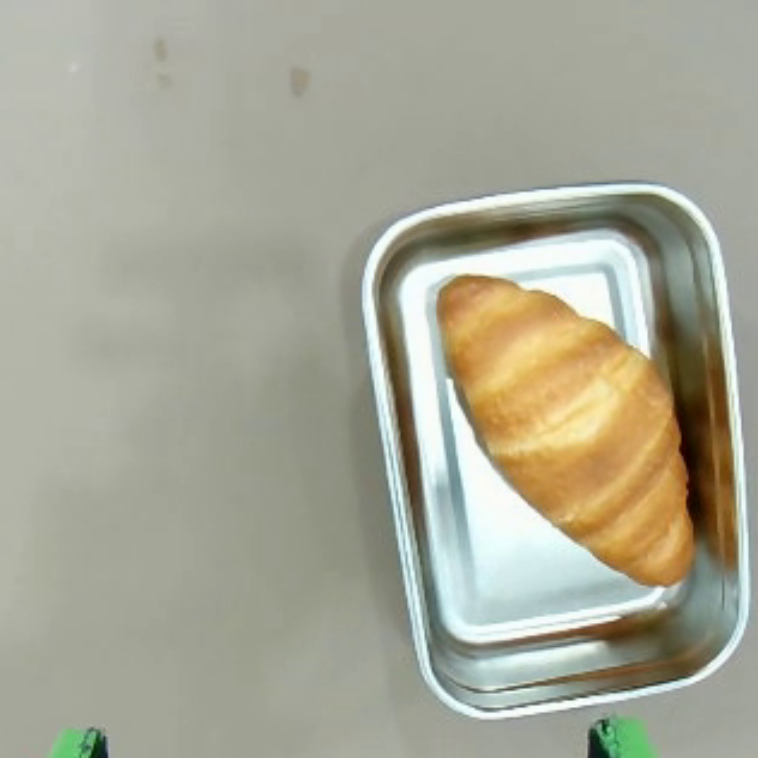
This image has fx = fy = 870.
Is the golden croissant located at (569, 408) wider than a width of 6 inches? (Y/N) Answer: N
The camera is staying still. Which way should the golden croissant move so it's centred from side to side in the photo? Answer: left
